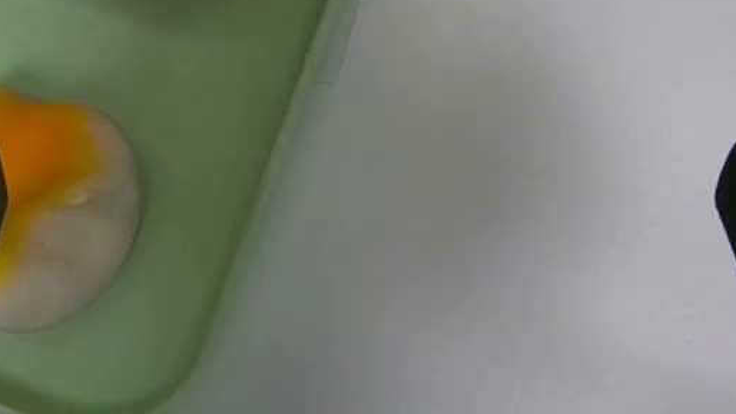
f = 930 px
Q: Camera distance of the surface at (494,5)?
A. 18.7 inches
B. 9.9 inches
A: B. 9.9 inches
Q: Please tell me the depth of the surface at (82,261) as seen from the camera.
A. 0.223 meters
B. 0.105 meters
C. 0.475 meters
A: A. 0.223 meters
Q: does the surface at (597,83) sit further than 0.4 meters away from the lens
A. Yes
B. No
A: B. No
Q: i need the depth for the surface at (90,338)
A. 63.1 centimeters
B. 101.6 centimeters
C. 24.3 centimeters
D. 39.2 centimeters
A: C. 24.3 centimeters
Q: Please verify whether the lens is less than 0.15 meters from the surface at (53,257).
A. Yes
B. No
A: B. No
